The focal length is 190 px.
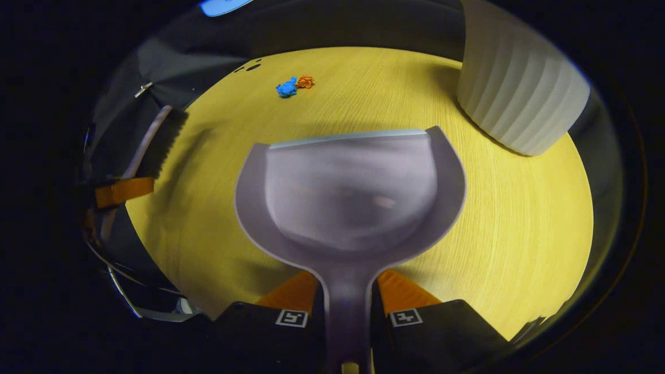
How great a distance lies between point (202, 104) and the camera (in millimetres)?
384

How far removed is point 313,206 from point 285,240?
0.142ft

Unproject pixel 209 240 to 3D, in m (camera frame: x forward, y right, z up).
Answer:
(0.175, -0.150, -0.073)

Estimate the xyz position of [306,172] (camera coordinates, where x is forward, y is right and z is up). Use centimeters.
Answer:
(18.1, -2.6, 1.6)

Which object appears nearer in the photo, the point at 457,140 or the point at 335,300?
the point at 335,300

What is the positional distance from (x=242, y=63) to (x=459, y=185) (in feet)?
2.788

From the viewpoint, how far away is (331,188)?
17.0cm

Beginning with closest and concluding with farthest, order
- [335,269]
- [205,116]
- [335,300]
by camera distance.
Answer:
[335,300] → [335,269] → [205,116]

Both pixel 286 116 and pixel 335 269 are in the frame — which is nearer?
pixel 335 269

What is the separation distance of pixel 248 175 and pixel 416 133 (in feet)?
0.591

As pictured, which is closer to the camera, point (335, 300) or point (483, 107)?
point (335, 300)

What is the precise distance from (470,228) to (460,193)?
46 mm

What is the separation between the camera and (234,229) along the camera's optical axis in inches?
6.97

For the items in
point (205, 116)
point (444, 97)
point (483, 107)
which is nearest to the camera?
point (483, 107)

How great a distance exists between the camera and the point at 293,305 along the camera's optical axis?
0.076m

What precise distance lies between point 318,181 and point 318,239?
0.062 m

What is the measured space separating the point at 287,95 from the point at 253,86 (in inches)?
6.37

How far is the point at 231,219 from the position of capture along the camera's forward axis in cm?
18.3

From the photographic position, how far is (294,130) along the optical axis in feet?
0.744

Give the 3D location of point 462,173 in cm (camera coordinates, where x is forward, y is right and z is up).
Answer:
(12.1, 10.5, 1.3)

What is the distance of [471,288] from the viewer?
9.8 centimetres

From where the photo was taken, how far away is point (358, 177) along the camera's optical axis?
6.63 inches

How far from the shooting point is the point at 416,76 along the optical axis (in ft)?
0.831
